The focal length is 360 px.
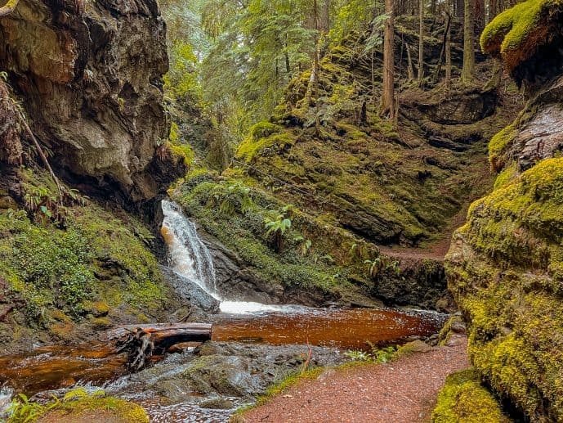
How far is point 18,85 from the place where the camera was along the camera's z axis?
383 inches

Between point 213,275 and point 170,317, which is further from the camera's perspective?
point 213,275

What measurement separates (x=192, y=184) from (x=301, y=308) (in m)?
9.79

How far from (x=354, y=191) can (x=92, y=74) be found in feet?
38.9

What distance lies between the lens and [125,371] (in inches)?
236

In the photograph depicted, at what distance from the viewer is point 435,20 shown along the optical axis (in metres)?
25.8

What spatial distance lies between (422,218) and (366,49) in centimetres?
854

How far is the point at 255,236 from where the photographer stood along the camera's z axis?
15.7 meters

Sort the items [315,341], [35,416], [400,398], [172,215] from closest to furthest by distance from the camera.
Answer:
[35,416] → [400,398] → [315,341] → [172,215]

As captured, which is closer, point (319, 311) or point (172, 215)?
point (319, 311)

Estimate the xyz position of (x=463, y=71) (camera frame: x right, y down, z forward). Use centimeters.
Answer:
(1039, -796, 2030)

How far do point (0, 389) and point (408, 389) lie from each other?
18.8 feet

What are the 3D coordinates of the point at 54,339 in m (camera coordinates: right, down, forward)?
(-4.59, 2.59, 7.20)

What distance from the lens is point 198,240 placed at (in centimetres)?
1523

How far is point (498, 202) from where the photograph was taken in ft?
13.2

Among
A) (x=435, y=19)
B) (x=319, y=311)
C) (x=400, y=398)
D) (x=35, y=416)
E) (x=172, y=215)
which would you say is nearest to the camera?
(x=35, y=416)

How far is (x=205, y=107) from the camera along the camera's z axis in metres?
30.3

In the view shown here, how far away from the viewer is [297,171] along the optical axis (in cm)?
1838

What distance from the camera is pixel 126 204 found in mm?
13633

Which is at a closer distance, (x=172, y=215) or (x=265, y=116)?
(x=172, y=215)

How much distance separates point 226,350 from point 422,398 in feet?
12.4

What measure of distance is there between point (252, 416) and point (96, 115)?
10.9 m

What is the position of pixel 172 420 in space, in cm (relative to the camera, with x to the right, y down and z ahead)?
(-136, 260, 442)
